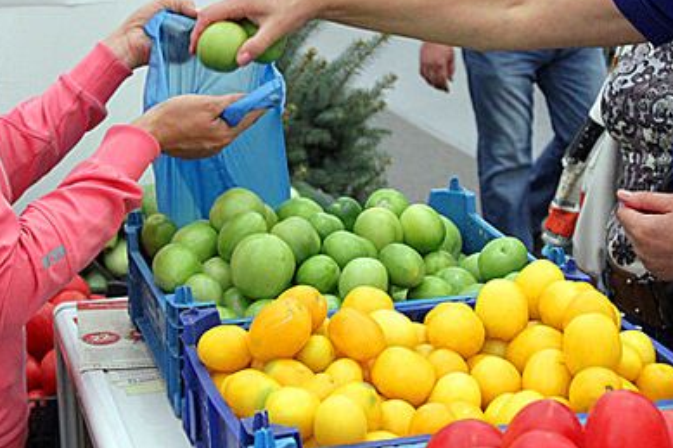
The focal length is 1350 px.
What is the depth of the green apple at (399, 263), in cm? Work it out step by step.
Edges: (379, 260), (424, 260)
Physical span ≈ 6.3 cm
Span in pixels = 424 - 379 = 45 px
Distance from the camera = focal length × physical span / span in pixels = 1350 × 6.3 / 45 = 189.0 cm
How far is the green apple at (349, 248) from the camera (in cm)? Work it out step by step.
Edges: (323, 253), (370, 241)
Physical span ≈ 6.9 cm
Span in pixels = √((370 - 323)² + (253 - 241)²) = 49 px
Distance from the camera = focal length × physical span / span in pixels = 1350 × 6.9 / 49 = 190.1 cm
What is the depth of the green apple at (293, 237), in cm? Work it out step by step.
Edges: (283, 218), (313, 255)
Physical span ≈ 6.7 cm
Span in pixels = √((313 - 283)² + (255 - 218)²) = 48 px
Distance from the camera = focal length × physical span / span in pixels = 1350 × 6.7 / 48 = 188.4 cm
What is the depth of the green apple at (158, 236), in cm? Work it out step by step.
Edges: (145, 255), (176, 225)
Physical span ≈ 6.6 cm
Span in pixels = √((176 - 145)² + (255 - 225)²) = 43 px
Distance from the camera = focal length × physical span / span in pixels = 1350 × 6.6 / 43 = 207.2 cm
